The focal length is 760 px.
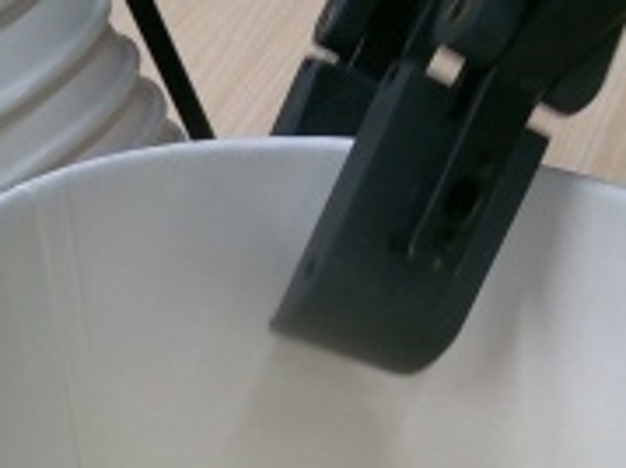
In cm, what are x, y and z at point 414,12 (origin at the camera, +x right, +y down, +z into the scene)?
(1.8, -4.0, 13.8)

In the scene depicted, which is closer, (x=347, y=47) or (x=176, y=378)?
(x=176, y=378)

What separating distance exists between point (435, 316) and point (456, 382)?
1.3cm

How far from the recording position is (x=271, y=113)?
0.349m

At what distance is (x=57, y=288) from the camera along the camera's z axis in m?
0.086

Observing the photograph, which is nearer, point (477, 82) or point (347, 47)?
point (477, 82)

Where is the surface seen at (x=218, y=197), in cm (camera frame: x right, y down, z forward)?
(-1.2, -0.5, 9.7)

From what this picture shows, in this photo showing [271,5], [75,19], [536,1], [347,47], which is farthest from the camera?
[271,5]

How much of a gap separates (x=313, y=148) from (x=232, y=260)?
0.71 inches

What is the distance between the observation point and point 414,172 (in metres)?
0.100

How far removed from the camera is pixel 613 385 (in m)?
0.092

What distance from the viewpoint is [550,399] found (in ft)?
0.318

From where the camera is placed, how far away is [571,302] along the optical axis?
0.097 meters

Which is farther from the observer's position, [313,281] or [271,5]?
[271,5]

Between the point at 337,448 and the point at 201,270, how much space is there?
0.032 metres

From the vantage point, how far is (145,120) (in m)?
0.183

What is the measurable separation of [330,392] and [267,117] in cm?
25.7

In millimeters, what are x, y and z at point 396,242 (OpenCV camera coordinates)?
(10, 1, 97)

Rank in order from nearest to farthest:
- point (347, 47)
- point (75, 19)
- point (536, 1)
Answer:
point (536, 1)
point (347, 47)
point (75, 19)

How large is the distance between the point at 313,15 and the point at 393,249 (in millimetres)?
338

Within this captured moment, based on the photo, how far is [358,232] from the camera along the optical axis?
96 mm

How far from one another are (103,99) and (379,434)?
0.338ft

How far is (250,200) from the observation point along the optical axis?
0.099 metres
